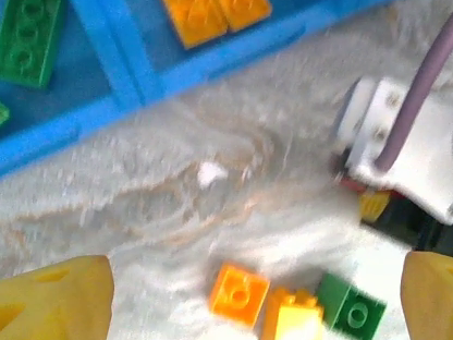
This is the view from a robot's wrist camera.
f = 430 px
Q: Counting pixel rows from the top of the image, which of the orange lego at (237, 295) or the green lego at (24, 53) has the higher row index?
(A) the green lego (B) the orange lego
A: B
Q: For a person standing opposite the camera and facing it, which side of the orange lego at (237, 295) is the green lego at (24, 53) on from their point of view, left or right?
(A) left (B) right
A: B
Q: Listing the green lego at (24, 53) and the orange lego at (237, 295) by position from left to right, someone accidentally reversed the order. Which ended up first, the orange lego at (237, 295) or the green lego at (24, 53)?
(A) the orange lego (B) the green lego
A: A
